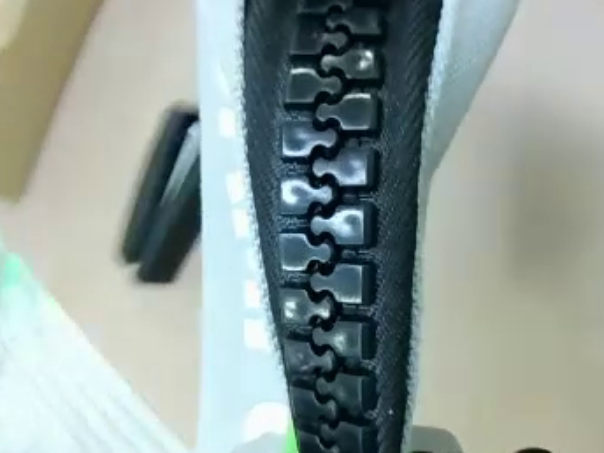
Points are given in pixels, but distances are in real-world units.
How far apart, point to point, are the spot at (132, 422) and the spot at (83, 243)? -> 0.248 m
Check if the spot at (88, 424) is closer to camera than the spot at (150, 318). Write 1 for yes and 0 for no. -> 0
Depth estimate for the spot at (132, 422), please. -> 0.630 m
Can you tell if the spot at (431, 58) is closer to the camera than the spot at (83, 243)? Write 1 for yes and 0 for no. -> 1
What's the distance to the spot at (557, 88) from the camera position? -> 0.301 m
